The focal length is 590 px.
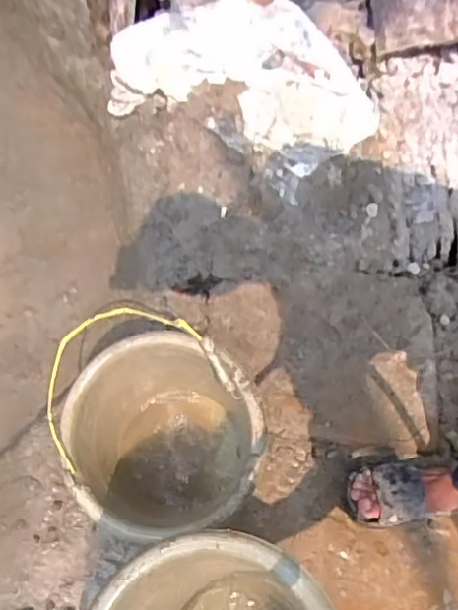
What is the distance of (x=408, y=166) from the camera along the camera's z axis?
1.301 m

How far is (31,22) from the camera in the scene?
56.36 inches

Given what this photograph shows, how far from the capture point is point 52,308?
4.257 feet

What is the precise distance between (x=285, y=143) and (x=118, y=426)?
64.1 cm

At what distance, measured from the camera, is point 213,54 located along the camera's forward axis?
128.4 cm

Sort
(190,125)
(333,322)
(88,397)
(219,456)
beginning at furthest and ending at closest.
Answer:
(190,125), (333,322), (219,456), (88,397)

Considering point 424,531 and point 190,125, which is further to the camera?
point 190,125

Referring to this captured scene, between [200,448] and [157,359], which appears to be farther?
[200,448]

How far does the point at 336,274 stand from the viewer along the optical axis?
1.135 m

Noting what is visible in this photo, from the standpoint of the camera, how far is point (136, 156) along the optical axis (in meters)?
1.231

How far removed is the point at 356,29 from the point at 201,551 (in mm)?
1146

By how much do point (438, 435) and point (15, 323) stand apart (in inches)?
36.10

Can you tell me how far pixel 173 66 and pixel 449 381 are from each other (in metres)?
0.788

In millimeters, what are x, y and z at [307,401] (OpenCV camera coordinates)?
(128, 169, 984)

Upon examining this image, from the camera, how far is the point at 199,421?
94.2 cm

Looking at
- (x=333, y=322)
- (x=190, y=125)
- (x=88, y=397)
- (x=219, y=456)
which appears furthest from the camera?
(x=190, y=125)

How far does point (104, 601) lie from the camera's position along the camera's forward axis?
1.651ft

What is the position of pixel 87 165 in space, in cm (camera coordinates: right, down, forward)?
(-32.8, -29.2, 143.9)

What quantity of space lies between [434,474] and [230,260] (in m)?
0.500

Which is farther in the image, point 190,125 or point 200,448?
point 190,125

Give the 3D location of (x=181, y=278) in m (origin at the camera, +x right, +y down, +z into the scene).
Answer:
(-0.088, -0.033, 1.094)

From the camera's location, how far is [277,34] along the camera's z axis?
4.213 ft

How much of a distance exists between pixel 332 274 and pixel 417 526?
1.544 ft
